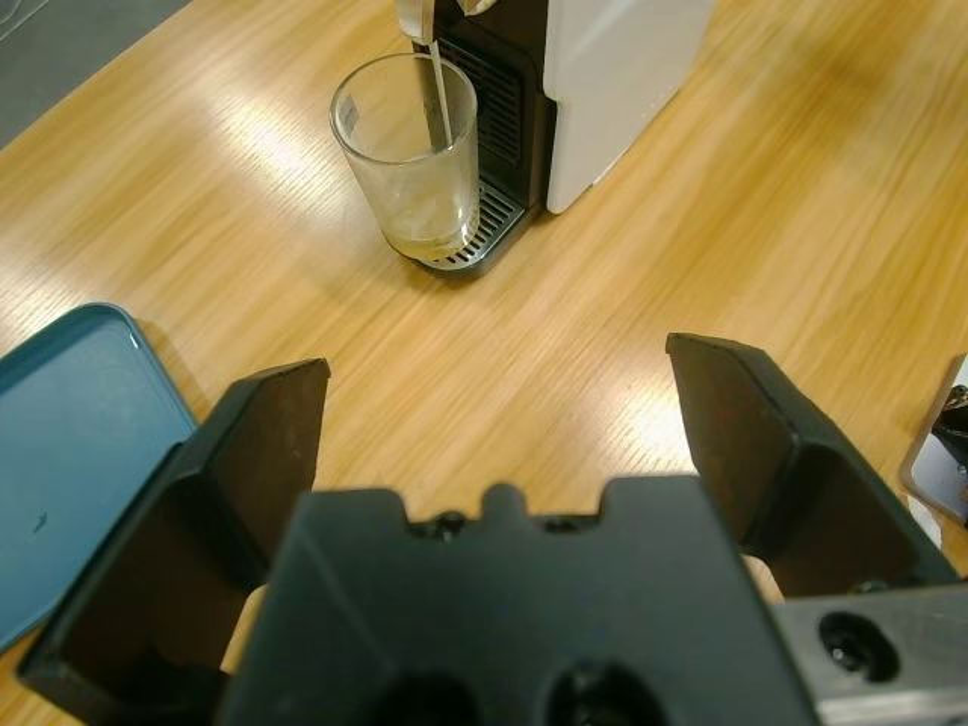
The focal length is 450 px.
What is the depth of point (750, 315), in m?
0.303
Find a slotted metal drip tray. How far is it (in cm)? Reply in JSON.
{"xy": [499, 212], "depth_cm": 29.9}
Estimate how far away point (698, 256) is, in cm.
31.7
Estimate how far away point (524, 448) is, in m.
0.281
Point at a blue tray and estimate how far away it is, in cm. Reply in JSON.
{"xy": [93, 409], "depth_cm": 29.1}
